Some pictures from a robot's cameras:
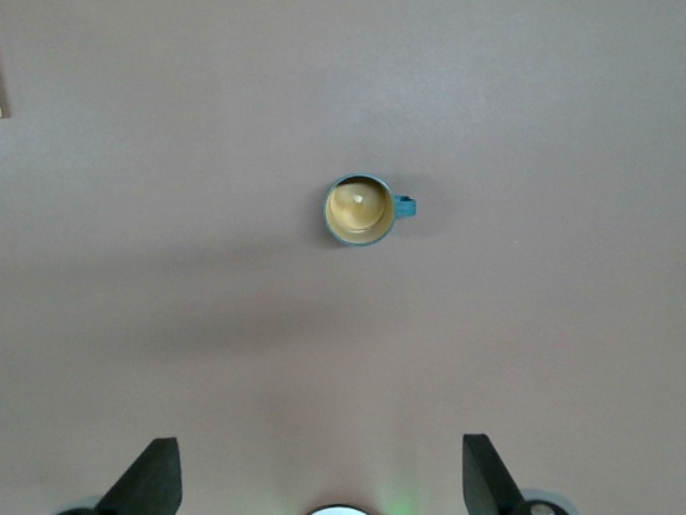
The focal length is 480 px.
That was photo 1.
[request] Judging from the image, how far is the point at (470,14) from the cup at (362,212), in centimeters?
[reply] ~27.1 cm
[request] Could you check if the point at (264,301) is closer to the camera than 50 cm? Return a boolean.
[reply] false
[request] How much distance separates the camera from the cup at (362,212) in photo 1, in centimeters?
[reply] ~62.6 cm
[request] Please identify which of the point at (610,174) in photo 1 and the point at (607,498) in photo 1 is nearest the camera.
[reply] the point at (610,174) in photo 1
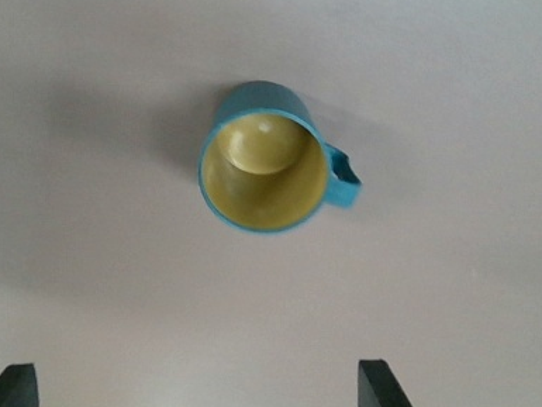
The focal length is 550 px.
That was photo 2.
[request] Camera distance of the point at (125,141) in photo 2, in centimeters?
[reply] ~41.4 cm
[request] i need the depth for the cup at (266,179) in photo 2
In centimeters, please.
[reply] ~41.2 cm
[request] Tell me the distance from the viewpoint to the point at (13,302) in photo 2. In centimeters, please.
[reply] ~47.4 cm
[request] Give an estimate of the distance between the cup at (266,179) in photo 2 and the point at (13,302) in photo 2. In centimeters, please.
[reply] ~25.7 cm
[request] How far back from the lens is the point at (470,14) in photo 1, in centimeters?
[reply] ~58.0 cm
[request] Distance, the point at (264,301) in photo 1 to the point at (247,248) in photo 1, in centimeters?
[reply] ~7.7 cm
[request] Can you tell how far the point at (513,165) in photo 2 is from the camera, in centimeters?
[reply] ~42.8 cm
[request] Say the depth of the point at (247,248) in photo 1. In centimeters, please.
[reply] ~64.6 cm
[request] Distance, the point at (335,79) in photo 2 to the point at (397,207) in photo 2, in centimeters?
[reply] ~11.6 cm
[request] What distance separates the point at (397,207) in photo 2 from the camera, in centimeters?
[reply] ~44.2 cm
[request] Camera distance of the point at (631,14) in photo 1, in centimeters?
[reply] ~57.7 cm
